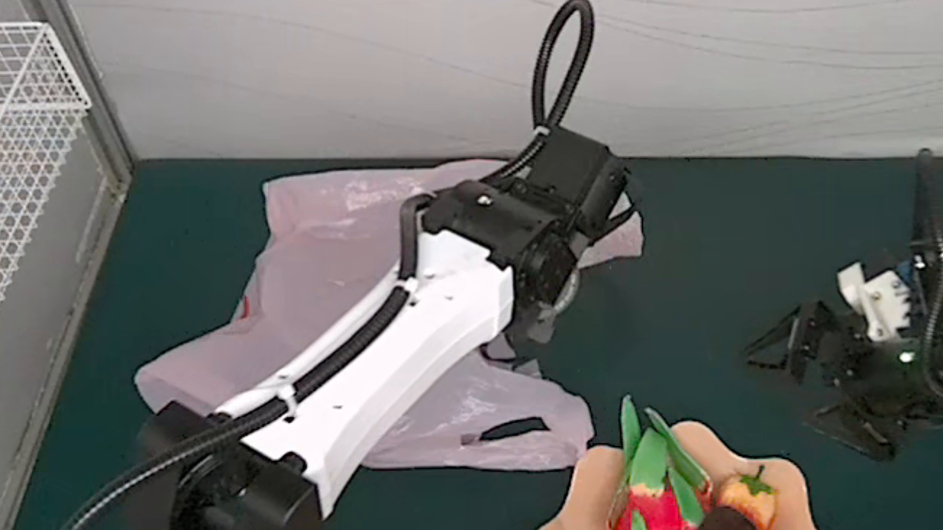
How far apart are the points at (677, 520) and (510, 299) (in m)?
0.31
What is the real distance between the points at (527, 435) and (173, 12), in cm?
59.7
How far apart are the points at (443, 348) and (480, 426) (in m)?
0.28
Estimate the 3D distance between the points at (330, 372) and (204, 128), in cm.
79.6
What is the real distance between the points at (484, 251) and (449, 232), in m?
0.03
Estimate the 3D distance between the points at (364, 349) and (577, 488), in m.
0.42
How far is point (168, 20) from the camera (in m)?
1.13
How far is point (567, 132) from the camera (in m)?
0.73
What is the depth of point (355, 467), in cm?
54.8
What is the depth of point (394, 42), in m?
1.12
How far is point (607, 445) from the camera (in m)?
0.93
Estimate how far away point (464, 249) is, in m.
0.61
